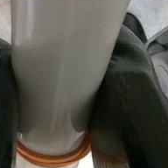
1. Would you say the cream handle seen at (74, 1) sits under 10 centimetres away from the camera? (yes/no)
Yes.
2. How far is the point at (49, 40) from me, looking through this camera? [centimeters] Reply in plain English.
Relative to the camera, the point at (49, 40) sits at a depth of 6.5 centimetres.
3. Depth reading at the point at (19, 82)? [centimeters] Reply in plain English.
In camera coordinates, the point at (19, 82) has a depth of 7.9 centimetres.
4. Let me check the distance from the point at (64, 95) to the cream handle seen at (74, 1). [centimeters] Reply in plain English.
The actual distance between the point at (64, 95) and the cream handle seen at (74, 1) is close to 2.5 centimetres.
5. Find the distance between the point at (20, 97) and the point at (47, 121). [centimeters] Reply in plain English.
The distance from the point at (20, 97) to the point at (47, 121) is 0.9 centimetres.
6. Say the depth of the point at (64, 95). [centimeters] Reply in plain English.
Looking through the camera, the point at (64, 95) is about 7.8 centimetres away.
